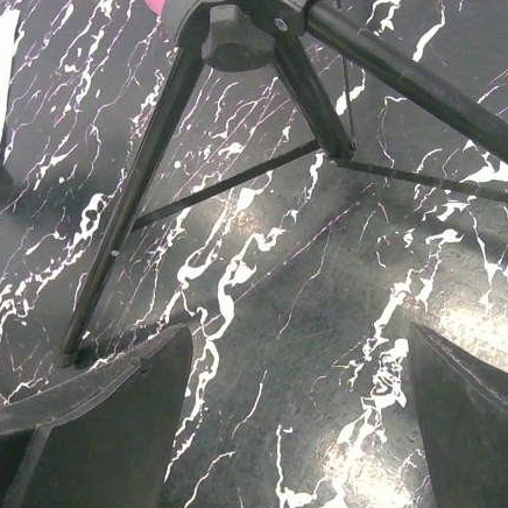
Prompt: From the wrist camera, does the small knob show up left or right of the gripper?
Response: That's left.

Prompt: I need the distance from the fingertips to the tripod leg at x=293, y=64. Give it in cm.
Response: That's about 13.0 centimeters.

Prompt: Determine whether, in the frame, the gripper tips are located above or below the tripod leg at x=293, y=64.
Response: The gripper tips appear below the tripod leg at x=293, y=64 in the frame.

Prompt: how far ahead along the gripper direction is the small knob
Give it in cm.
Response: The small knob: 9.0 centimeters.

